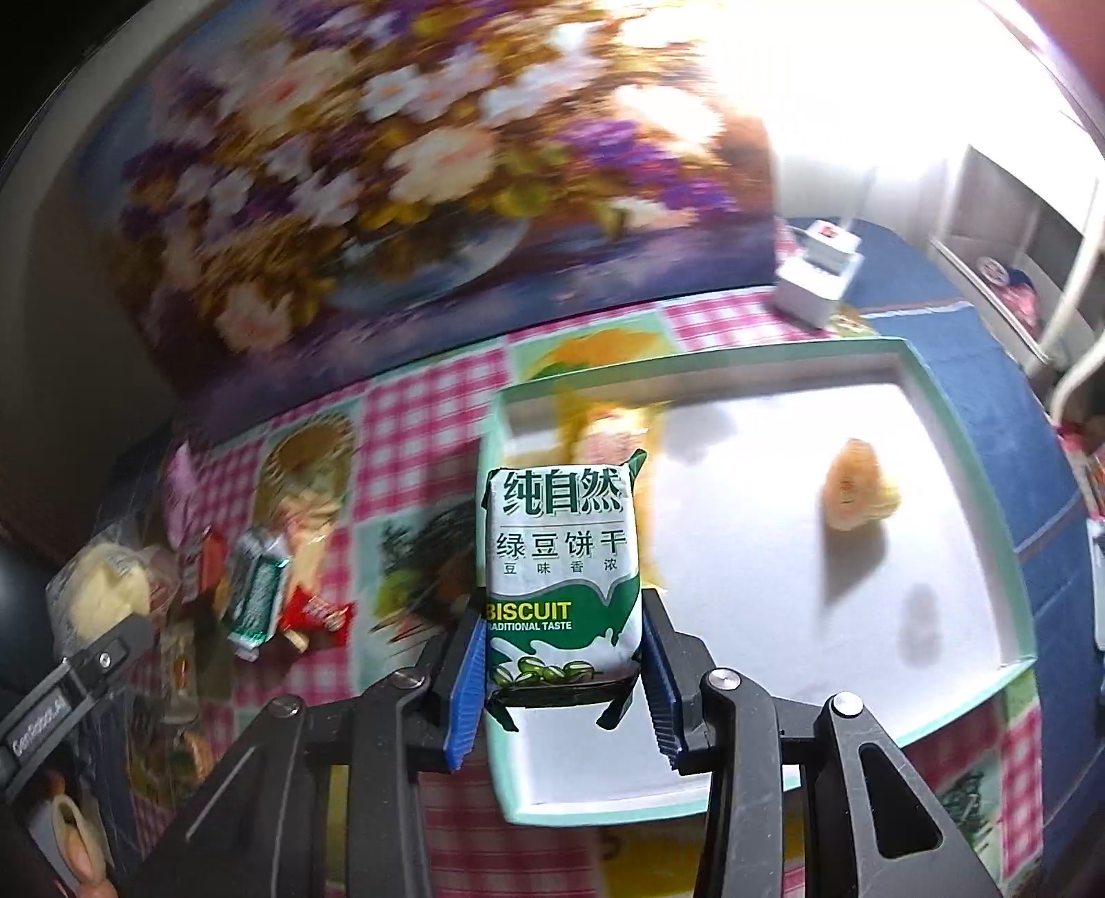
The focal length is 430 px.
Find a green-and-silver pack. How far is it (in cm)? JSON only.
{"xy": [561, 525], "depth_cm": 11.0}
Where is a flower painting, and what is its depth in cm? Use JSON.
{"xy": [320, 170], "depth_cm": 20.3}
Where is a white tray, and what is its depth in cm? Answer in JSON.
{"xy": [907, 612], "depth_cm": 16.2}
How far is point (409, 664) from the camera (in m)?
0.210
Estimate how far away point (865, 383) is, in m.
0.232
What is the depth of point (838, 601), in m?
0.177
